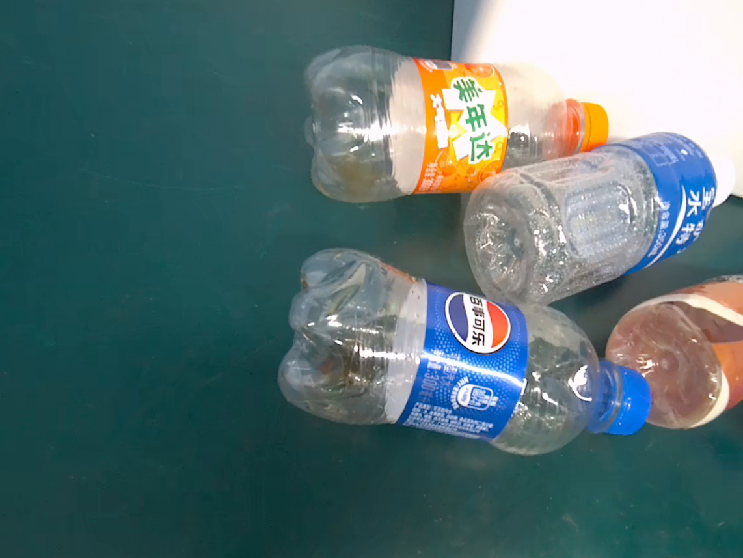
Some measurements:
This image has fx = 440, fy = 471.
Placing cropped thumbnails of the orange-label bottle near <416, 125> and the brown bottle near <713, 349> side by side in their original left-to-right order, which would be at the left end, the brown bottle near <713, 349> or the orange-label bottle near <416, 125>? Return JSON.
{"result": "the orange-label bottle"}
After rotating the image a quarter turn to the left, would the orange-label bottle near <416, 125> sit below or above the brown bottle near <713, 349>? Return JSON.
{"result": "below"}
